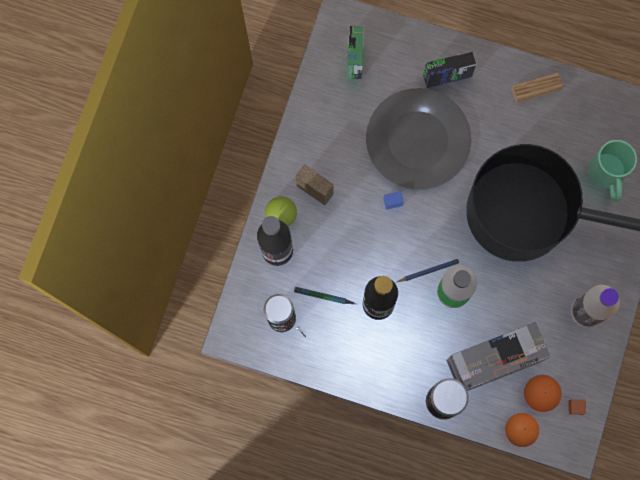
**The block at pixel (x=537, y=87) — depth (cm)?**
I'd estimate 222 centimeters.

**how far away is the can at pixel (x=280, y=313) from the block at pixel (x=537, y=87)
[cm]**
My estimate is 67 centimeters.

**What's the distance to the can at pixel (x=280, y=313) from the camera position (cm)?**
Around 203 centimeters.

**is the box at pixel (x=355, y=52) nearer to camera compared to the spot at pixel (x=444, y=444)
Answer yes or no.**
yes

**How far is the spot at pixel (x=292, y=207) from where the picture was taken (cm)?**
Estimated at 215 centimeters.

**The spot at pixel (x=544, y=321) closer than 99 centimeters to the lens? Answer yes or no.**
no

